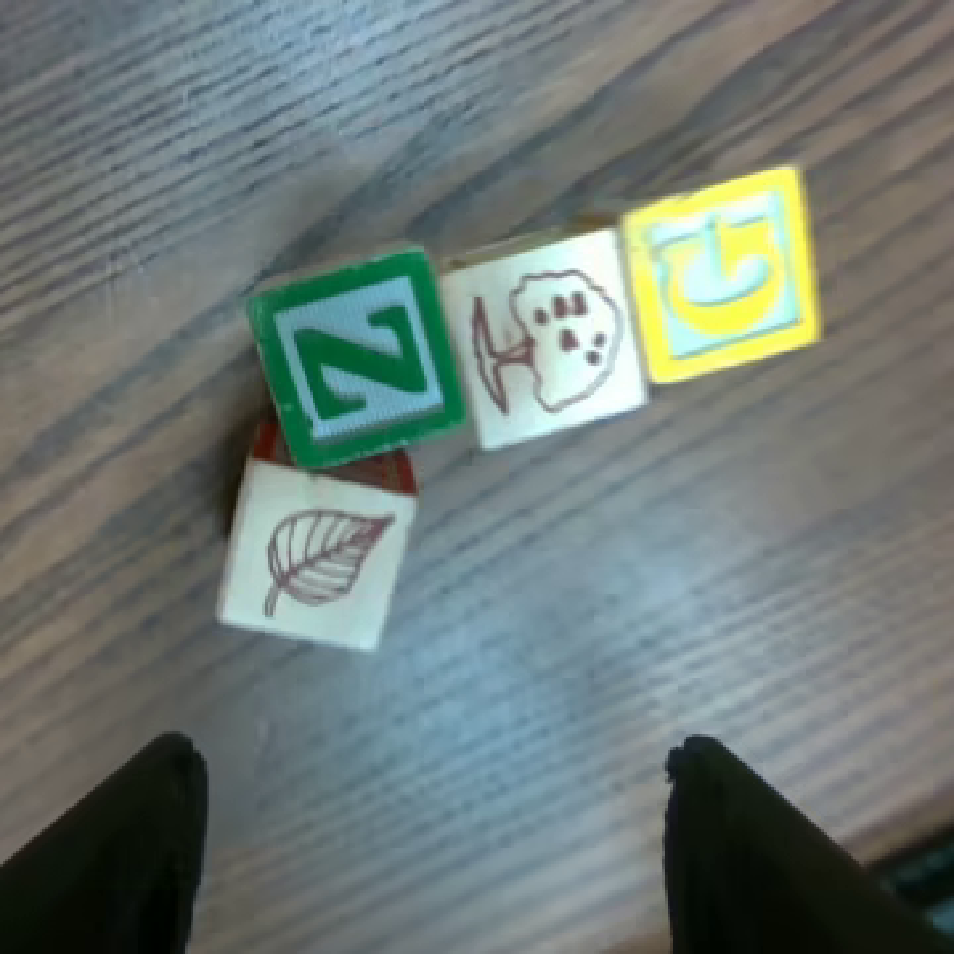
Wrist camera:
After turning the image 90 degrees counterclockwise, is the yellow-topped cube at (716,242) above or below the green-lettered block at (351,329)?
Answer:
above
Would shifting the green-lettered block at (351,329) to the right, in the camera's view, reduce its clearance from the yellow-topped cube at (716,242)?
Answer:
yes
